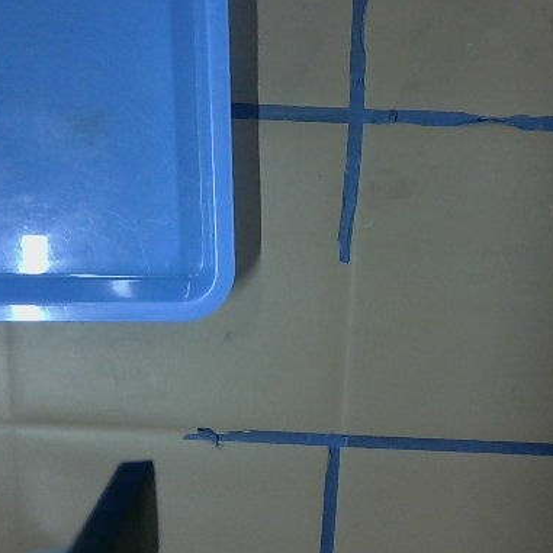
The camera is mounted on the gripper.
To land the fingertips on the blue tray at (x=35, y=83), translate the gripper 19.4 cm left, 12.2 cm up and 30.4 cm forward.
